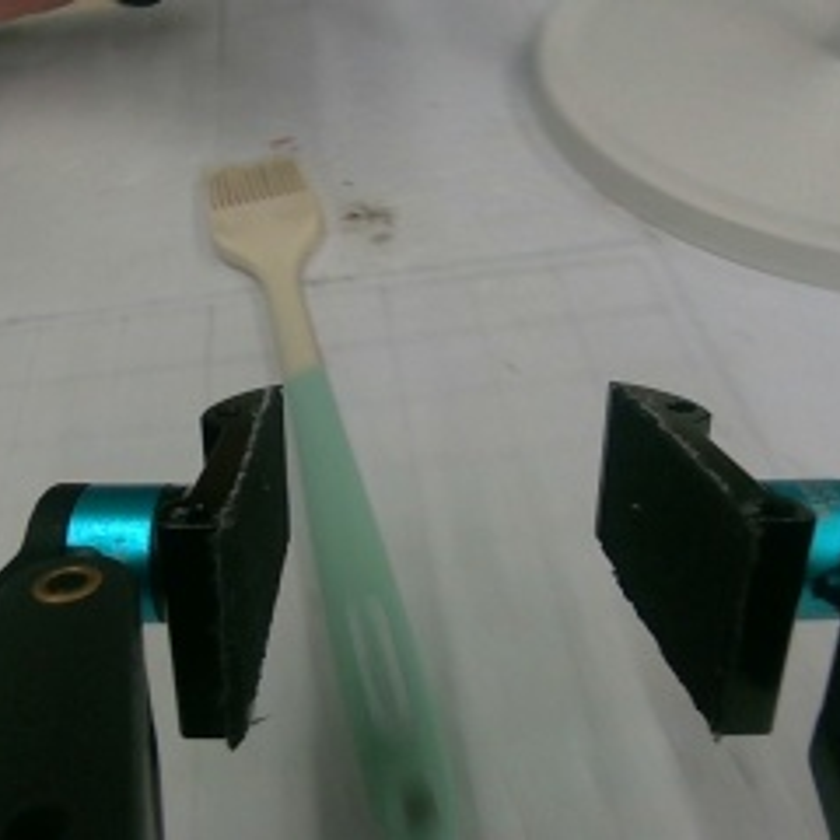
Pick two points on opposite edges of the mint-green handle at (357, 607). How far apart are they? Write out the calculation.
True size ~ 1.4 cm
Opposite edges: (327, 616), (398, 597)
Size in the image = sqrt((398 - 327)**2 + (616 - 597)**2) = 73 px
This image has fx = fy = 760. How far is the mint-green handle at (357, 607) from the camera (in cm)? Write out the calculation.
Depth = focal length * true size / size in the image = 760 * 1.4 / 73 = 14.6 cm
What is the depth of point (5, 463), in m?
0.181
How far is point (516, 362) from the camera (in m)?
0.190
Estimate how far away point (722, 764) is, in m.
0.129
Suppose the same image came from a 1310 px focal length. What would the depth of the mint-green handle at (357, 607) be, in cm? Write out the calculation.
Depth = focal length * true size / size in the image = 1310 * 1.4 / 73 = 25.1 cm
